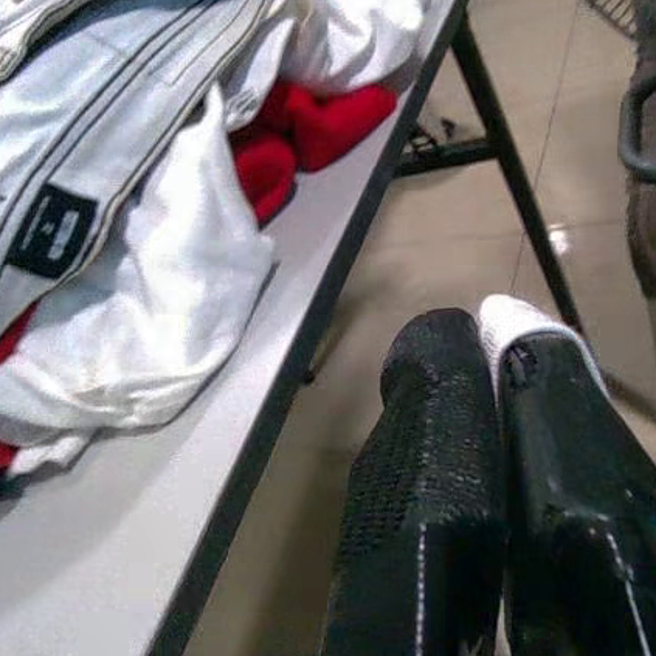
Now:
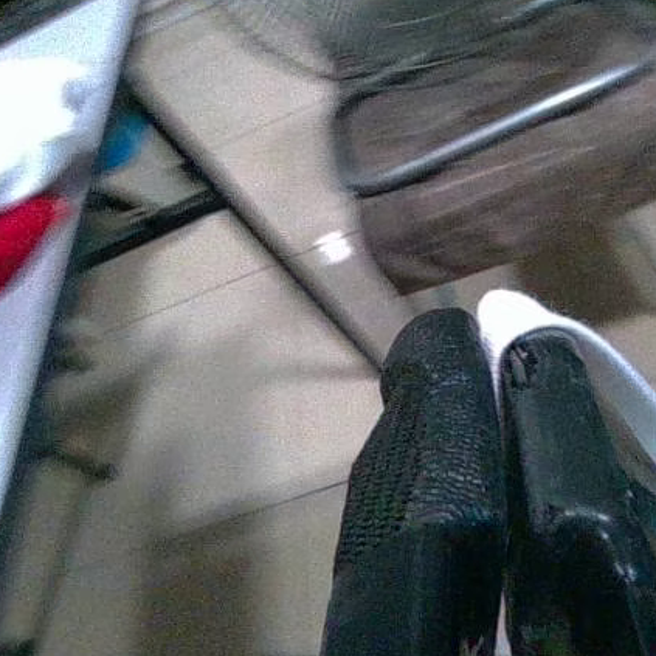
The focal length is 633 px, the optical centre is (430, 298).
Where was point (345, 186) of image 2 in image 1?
[626, 169]
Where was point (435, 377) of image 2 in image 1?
on the gripper
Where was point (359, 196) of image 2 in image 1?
[640, 181]
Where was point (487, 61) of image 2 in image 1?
out of view
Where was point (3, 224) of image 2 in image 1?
[340, 104]
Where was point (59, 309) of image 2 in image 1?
[368, 193]
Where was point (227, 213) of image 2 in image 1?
[495, 166]
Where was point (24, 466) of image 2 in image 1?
[312, 324]
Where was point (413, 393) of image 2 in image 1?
on the gripper
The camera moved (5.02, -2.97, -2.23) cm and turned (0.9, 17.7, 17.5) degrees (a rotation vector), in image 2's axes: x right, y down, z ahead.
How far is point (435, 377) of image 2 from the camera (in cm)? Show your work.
Match in image 1: it moves with the camera, so can't triangulate
Depth by eye ~ 7.3 cm
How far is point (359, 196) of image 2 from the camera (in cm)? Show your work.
Match in image 1: (640, 181)
Lens distortion: small
Corrected for the turn = (640, 181) rotated by (-0.9, -17.7, -17.5) degrees = (399, 170)
Shift in x = 399 - 359 = 40 px
Pixels from centre = 399 - 430 = -31 px
Depth = (focal length * move right - pixels from centre * move ahead) / shift = (633 * 5.02 - (-31) * (-2.23)) / 40 = (3177.66 - 69.13) / 40 = 3108.53 / 40 = 77.7 cm
